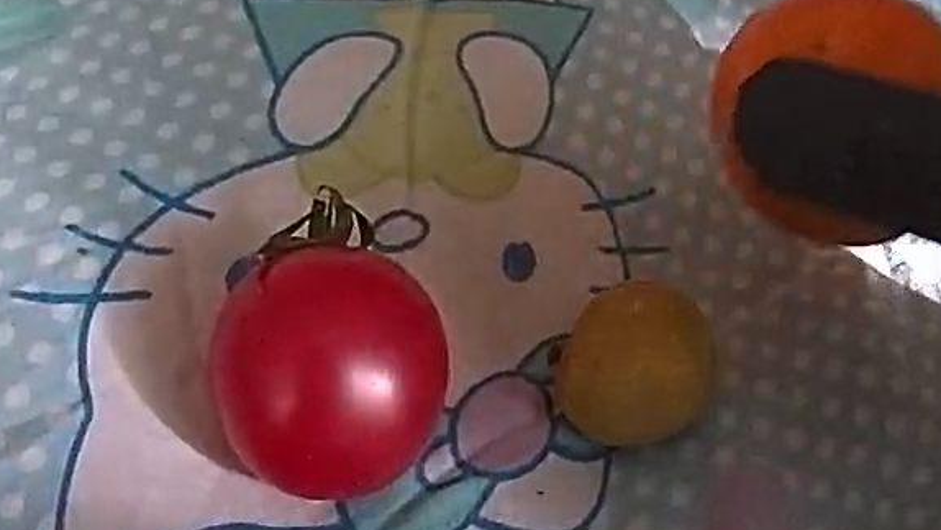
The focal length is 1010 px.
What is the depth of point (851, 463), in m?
0.142
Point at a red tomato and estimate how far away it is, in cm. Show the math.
Pixel: (330, 361)
Endpoints: (328, 246), (328, 499)
Apparent span = 499 - 246 = 253 px
Physical span ≈ 3.1 cm
Depth = focal length * physical span / apparent span = 1010 * 3.1 / 253 = 12.4 cm
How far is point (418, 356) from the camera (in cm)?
12.5
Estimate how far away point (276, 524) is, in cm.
13.2
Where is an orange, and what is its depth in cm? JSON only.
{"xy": [840, 22], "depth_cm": 12.6}
